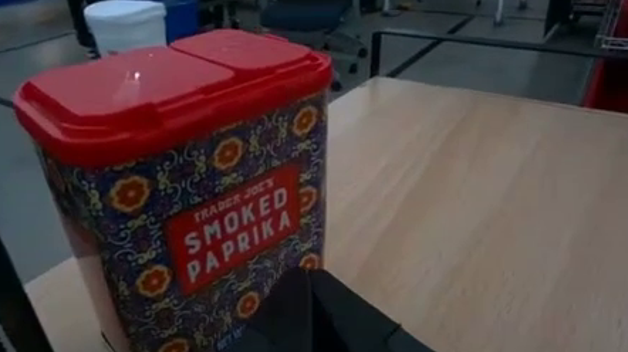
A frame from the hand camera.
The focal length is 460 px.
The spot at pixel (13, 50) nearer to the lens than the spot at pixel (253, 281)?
Nope.

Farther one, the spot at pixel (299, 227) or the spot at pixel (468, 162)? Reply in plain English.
I think the spot at pixel (468, 162).

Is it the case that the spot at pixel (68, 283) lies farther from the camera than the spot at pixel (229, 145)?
Yep.

